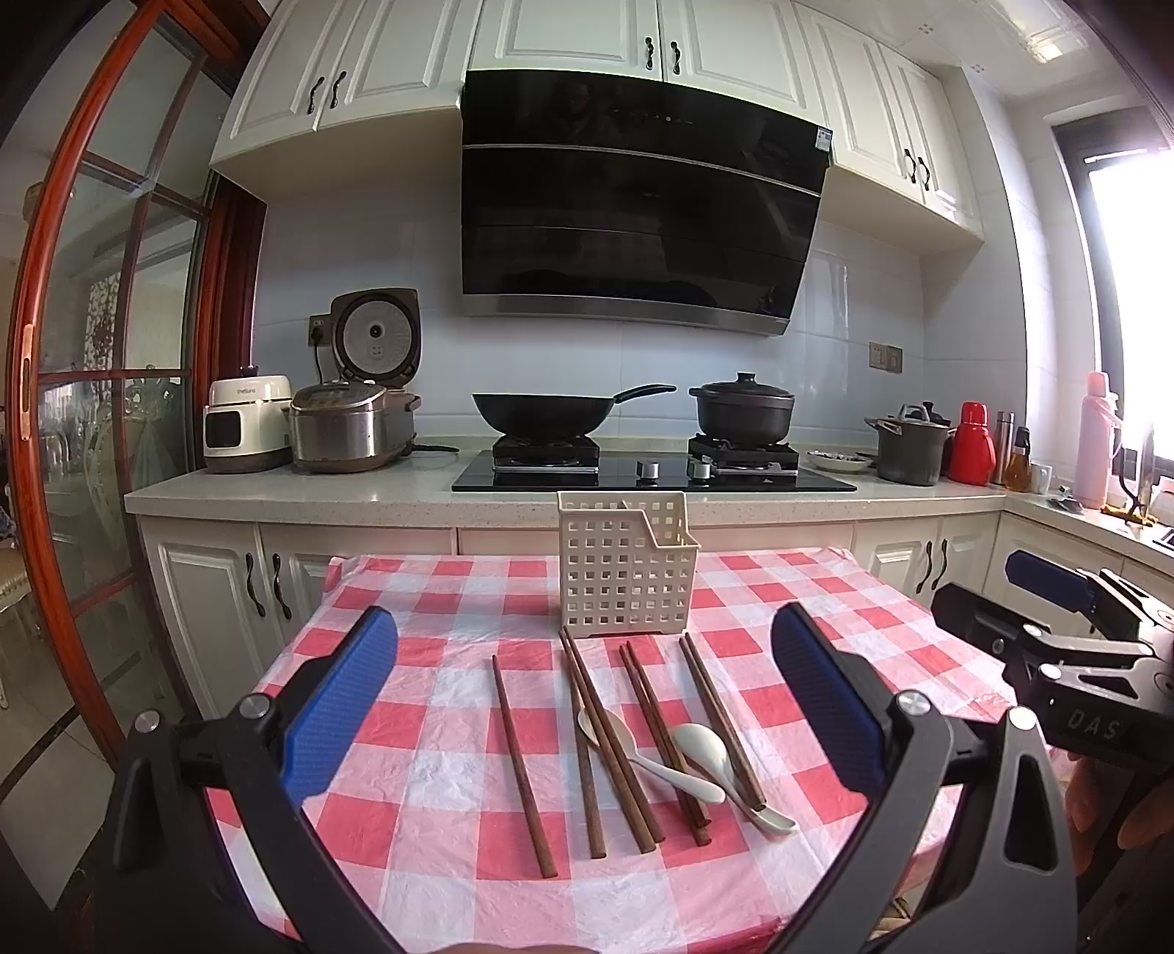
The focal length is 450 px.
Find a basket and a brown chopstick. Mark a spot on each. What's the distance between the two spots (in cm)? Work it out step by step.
Basket: at (625, 548), depth ≈ 45.8 cm
Brown chopstick: at (548, 869), depth ≈ 19.3 cm
Offset in the image plane ≈ 17.2 cm
Depth offset = 45.8 − 19.3 = 26.5 cm
Distance = √(offset in the image plane² + depth offset²) = √(17.2² + 26.5²) = 31.6 cm
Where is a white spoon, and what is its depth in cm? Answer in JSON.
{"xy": [703, 789], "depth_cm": 22.2}
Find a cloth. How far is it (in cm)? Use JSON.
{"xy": [422, 820], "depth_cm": 22.4}
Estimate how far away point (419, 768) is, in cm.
27.2
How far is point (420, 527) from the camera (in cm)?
68.3
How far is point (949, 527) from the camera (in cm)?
83.1
